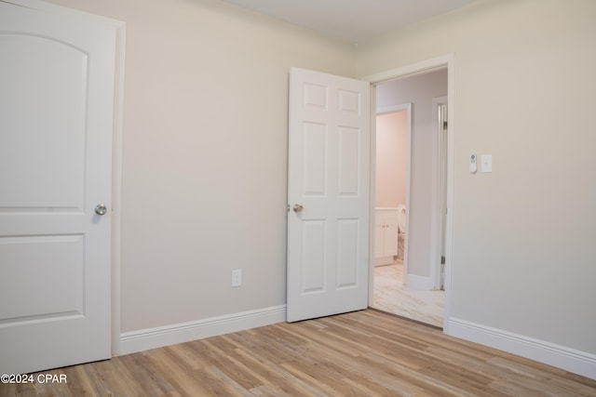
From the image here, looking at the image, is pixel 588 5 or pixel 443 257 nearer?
pixel 588 5

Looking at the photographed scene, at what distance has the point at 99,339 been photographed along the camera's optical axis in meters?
2.46

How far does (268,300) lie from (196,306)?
0.61 meters

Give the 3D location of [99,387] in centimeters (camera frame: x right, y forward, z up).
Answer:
(-103, 213, -98)

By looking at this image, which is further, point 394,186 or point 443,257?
point 394,186

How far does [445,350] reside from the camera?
2740 mm

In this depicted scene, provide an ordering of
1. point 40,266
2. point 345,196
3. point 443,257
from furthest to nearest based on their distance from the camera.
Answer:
point 443,257 → point 345,196 → point 40,266

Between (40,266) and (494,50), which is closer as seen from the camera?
(40,266)

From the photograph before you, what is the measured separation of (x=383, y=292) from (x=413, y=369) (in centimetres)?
202

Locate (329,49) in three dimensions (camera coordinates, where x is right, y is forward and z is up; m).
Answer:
(0.28, 3.68, 1.34)

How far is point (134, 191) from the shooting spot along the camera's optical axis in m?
2.64

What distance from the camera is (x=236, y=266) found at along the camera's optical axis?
10.2 feet

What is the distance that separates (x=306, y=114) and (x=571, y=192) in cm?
191

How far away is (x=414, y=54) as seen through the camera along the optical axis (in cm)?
337

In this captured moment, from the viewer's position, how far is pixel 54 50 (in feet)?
7.67

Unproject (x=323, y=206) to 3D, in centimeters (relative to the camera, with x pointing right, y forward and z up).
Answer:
(21, 342, -7)

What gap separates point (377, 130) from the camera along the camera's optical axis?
675 centimetres

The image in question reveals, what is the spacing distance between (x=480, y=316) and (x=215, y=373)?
185 cm

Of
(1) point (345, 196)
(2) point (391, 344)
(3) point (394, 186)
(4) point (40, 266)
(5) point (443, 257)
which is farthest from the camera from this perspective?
(3) point (394, 186)

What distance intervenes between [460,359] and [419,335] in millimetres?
475

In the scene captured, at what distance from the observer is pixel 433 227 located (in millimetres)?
4625

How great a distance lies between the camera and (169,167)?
2781 millimetres

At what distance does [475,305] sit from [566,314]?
0.58 meters
